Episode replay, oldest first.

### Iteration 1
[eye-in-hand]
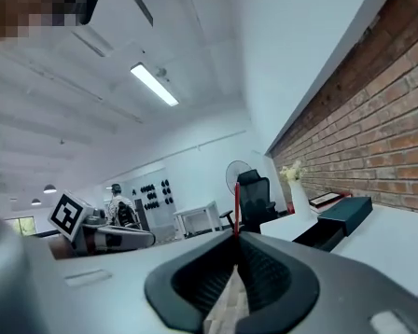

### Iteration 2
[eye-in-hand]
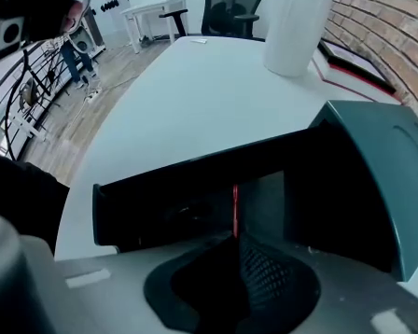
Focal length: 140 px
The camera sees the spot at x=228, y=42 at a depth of 0.28 meters.
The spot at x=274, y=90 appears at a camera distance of 0.19 meters.
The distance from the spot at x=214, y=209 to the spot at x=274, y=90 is 0.19 meters.
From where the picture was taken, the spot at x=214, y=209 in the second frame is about 0.13 meters away.
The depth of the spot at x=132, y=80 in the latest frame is 1.63 meters.
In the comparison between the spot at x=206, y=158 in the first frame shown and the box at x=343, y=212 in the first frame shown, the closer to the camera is the box at x=343, y=212 in the first frame shown.
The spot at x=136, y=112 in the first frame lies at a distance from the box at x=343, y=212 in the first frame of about 4.39 meters.
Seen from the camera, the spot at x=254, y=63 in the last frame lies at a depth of 0.23 meters.
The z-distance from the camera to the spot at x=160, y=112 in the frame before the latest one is 3.90 meters.
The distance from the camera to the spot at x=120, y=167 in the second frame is 0.16 meters.
